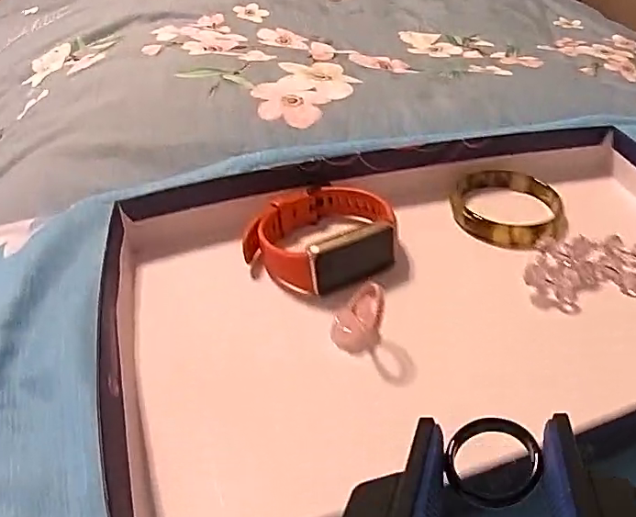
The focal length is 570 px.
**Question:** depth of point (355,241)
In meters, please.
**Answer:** 0.243

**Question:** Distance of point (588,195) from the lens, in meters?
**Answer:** 0.308

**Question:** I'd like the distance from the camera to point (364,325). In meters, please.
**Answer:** 0.229

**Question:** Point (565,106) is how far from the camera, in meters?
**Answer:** 0.597

